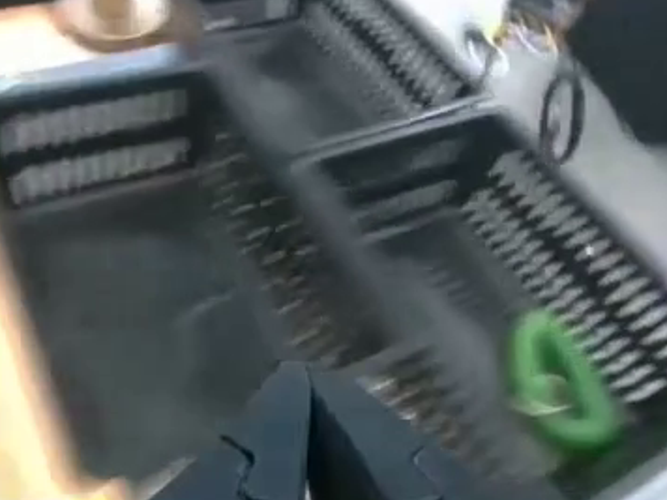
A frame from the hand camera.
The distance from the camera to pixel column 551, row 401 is 10.1 inches.
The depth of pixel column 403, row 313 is 8.0 inches.
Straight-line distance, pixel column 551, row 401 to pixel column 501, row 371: 0.9 inches.
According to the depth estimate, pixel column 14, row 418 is 12.7 inches from the camera.
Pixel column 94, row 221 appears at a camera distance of 10.2 inches.
